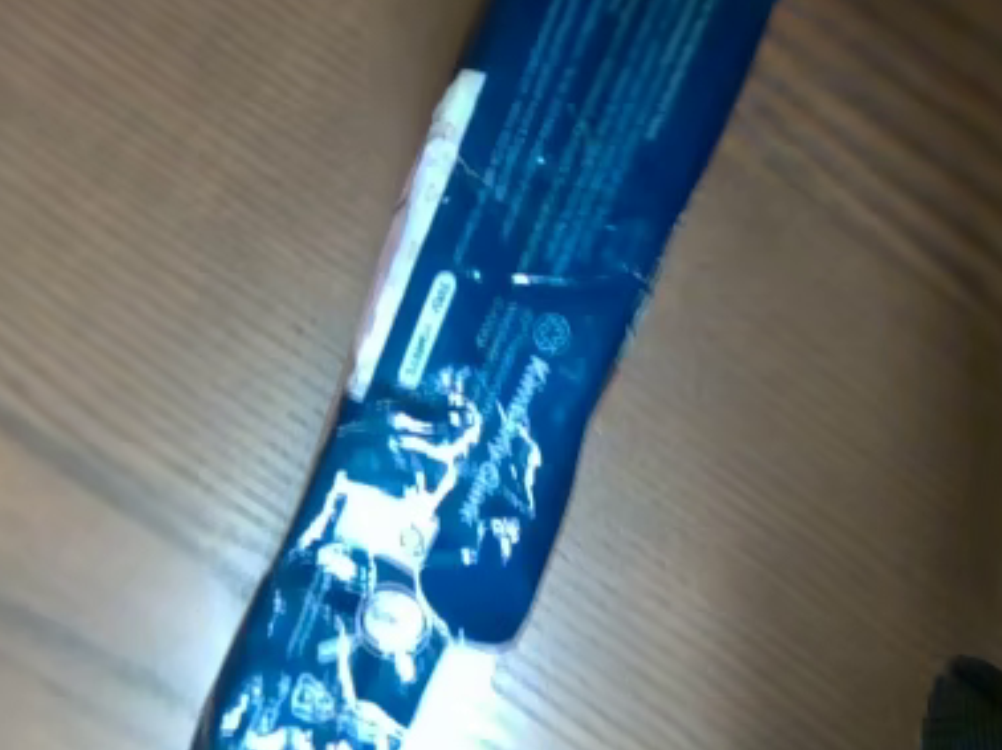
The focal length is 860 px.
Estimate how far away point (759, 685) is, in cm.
26.5
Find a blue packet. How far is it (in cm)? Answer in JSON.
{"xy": [589, 96], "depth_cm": 16.5}
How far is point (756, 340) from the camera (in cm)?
24.1
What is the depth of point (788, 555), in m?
0.254
